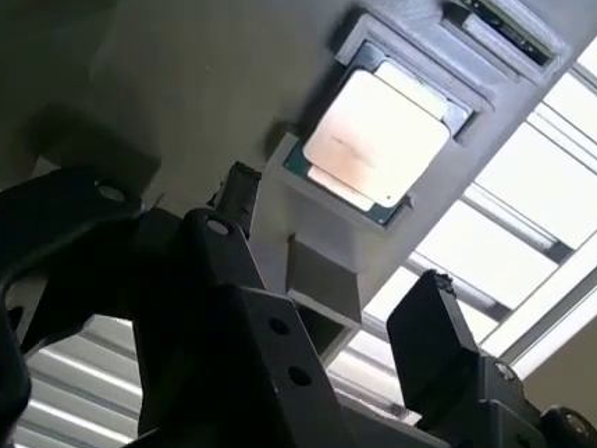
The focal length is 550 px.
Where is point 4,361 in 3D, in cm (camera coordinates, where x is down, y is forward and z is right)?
(1.6, 6.3, -3.4)

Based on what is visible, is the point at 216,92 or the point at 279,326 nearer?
the point at 279,326

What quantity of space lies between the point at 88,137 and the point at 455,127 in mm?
137

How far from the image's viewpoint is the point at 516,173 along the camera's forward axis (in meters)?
0.23

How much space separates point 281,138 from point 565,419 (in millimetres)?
143

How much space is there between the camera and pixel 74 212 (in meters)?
0.09

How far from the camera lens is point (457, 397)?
0.11m

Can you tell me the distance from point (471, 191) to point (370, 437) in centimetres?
16.9

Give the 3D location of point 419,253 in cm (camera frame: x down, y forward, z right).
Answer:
(1.4, 24.4, 5.4)

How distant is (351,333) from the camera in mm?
208

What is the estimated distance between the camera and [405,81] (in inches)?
7.49

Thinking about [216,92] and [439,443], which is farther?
[216,92]

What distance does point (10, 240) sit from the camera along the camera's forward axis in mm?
82

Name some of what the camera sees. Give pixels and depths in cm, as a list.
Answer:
- cpu [373, 141]: 19.7 cm

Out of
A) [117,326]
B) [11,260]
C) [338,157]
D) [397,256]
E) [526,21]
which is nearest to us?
[11,260]

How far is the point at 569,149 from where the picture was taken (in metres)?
0.22

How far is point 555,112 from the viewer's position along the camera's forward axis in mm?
214

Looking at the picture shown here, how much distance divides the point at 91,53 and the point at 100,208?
115 millimetres
